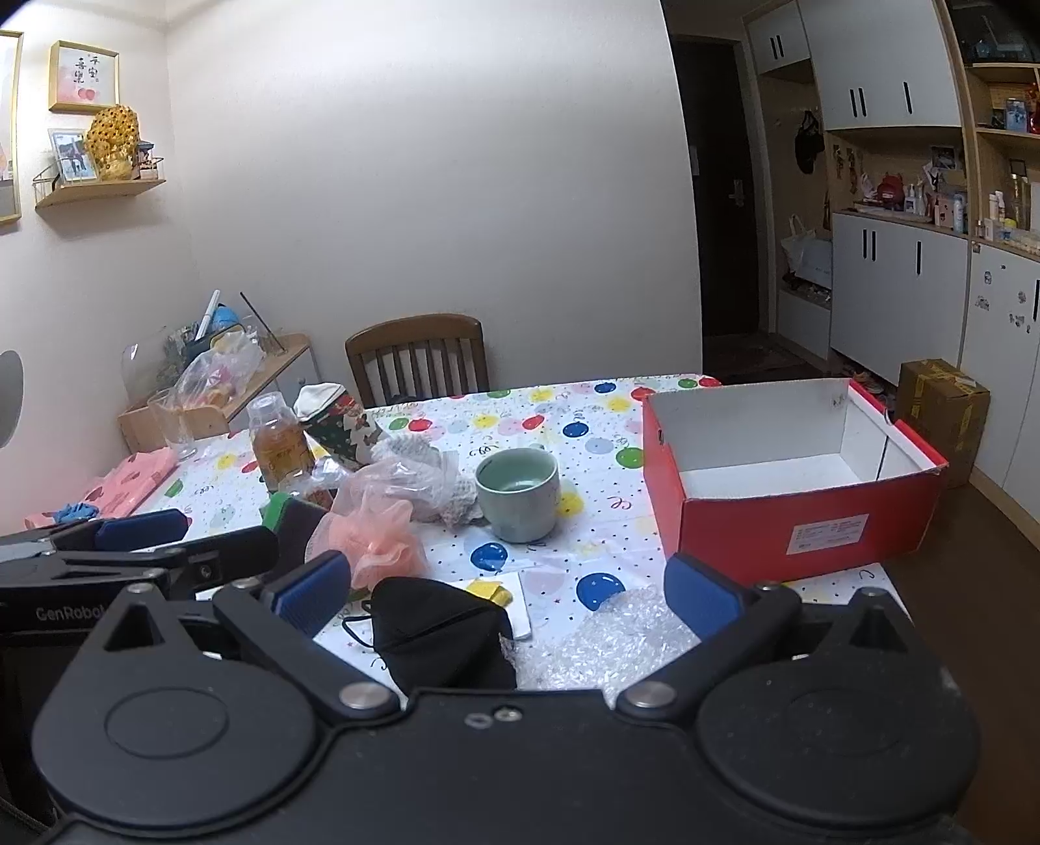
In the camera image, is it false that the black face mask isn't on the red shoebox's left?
yes

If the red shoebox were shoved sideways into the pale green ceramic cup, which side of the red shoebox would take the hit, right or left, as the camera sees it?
left

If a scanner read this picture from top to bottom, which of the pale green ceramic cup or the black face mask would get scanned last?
the black face mask

